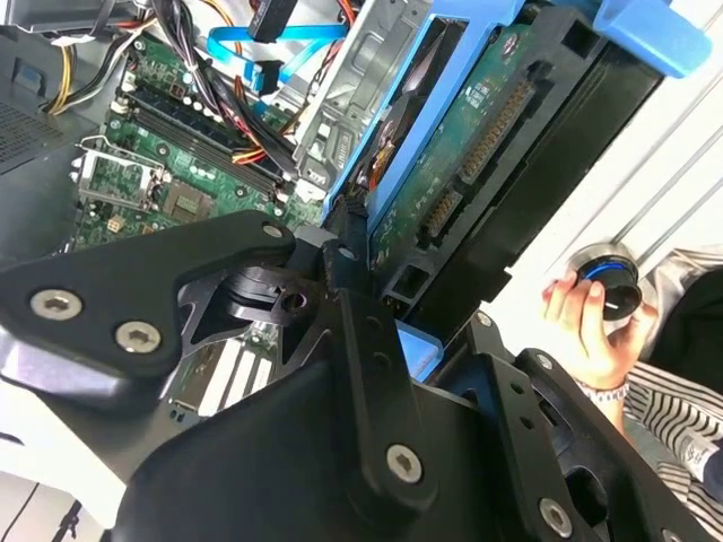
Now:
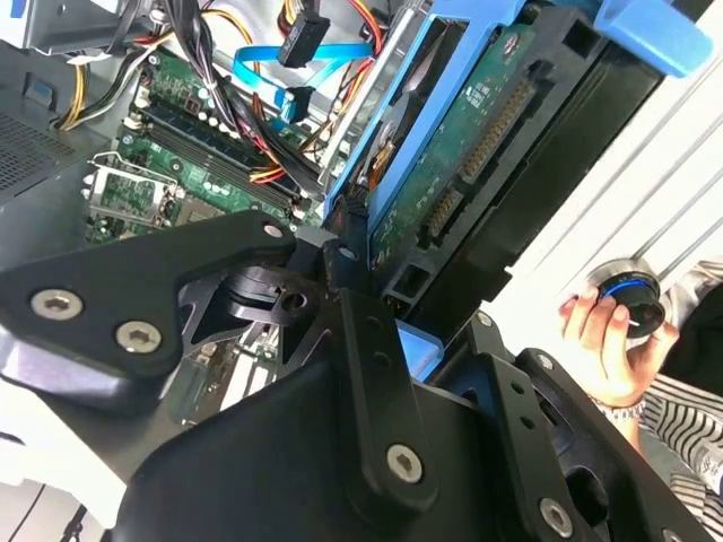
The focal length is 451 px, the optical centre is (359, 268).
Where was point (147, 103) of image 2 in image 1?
[133, 87]
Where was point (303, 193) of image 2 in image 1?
[285, 176]
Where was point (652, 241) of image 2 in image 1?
[630, 225]
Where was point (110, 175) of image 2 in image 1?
[98, 159]
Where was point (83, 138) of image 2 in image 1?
[71, 122]
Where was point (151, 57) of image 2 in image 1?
[137, 42]
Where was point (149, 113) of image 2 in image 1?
[135, 97]
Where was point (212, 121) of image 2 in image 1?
[197, 105]
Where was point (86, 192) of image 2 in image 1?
[74, 175]
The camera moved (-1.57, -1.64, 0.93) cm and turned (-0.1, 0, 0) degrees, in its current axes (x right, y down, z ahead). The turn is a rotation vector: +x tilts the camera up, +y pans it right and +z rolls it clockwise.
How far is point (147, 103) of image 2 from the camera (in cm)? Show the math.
Same point in image 1: (133, 87)
Lens distortion: small
Without the rotation = (133, 87) rotated by (0.1, 0, 0) degrees = (133, 86)
Shift in y = 86 - 103 = -17 px
Pixels from centre = 86 - 268 = -182 px
Depth = (focal length × move down - pixels from centre × move ahead) / shift = (451 × (-1.64) - (-182) × 0.93) / (-17) = (-739.64 - (-169.26)) / (-17) = -570.38 / (-17) = 33.6 cm
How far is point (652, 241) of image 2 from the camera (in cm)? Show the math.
Same point in image 1: (630, 225)
Lens distortion: small
Without the rotation = (630, 225) rotated by (0.1, 0, 0) degrees = (630, 224)
Shift in x = 630 - 652 = -22 px
Pixels from centre = 630 - 359 = 271 px
Depth = (focal length × move right - pixels from centre × move ahead) / shift = (451 × (-1.57) - 271 × 0.93) / (-22) = (-708.07 - 252.03) / (-22) = -960.1 / (-22) = 43.6 cm
